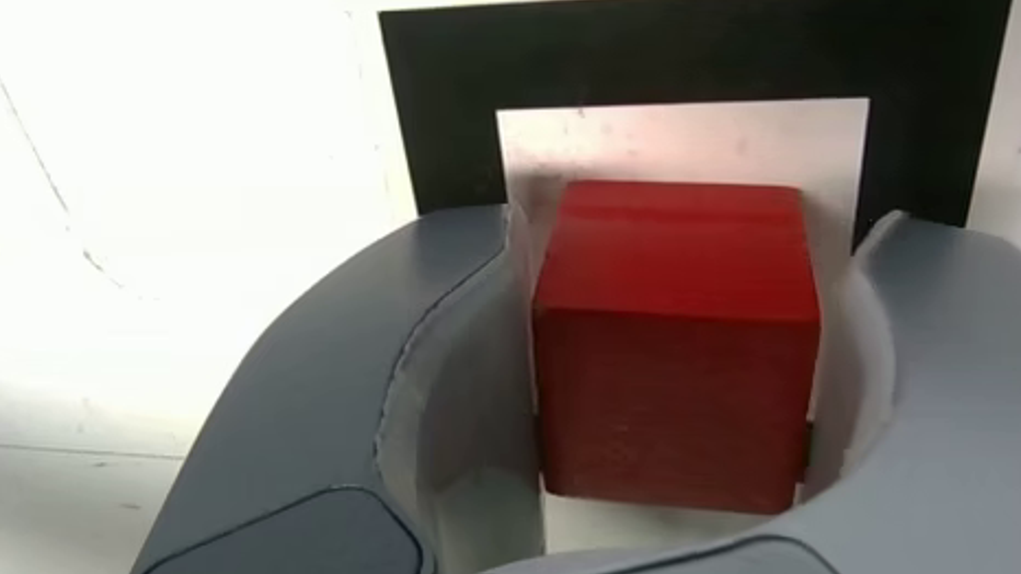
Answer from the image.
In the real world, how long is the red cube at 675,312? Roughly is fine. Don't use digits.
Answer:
fifty-four millimetres
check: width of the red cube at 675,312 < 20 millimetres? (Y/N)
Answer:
N
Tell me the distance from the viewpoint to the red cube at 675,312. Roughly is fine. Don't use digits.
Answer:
one hundred seventeen millimetres
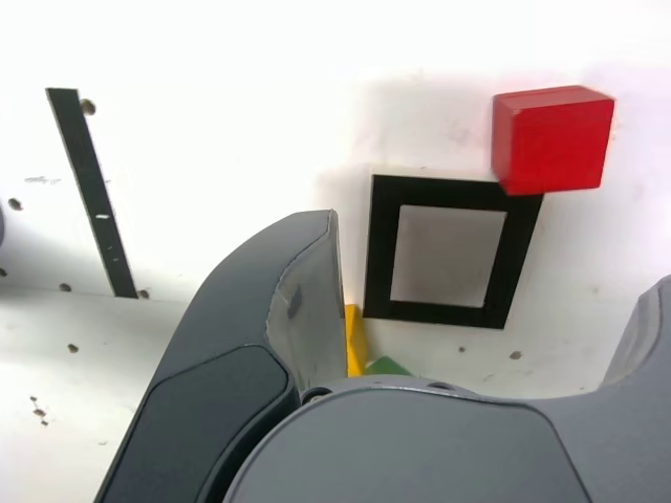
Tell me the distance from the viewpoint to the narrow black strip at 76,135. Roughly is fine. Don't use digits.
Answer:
two hundred forty-six millimetres
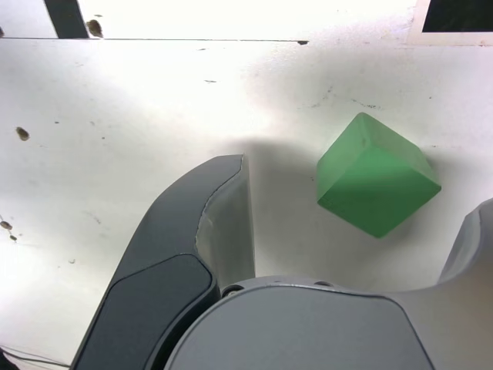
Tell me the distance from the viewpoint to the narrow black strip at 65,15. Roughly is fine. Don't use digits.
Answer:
one hundred sixty millimetres
